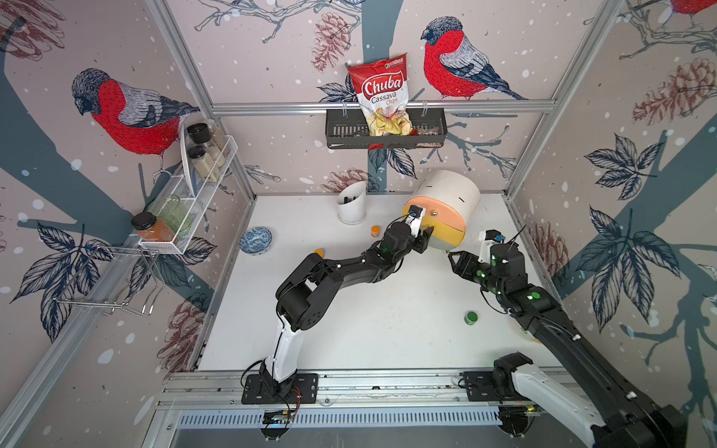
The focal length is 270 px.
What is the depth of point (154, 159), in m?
0.753
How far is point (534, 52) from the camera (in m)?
0.841
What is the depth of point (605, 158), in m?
0.773
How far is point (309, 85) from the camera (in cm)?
91.4
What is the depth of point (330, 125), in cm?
95.0
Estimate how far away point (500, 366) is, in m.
0.671
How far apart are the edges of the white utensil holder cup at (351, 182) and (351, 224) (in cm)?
16.8
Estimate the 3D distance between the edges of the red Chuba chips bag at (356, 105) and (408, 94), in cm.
16.6
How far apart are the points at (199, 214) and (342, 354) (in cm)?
57.3
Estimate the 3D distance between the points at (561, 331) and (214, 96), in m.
1.152
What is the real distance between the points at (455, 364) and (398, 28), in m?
0.997
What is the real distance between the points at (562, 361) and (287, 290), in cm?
52.4
